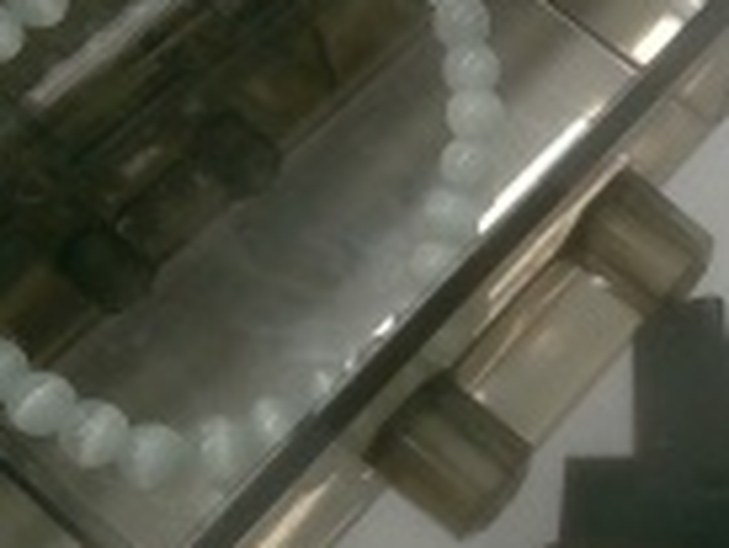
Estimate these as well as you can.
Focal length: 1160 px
From the viewpoint of this shot, is the spot at (50, 231) under 0.1 metres away? Yes or no?
No

distance from camera to the spot at (103, 183)?
0.177 metres

Judging from the image, how far is the spot at (50, 231) from the spot at (572, 98)?
0.088 metres

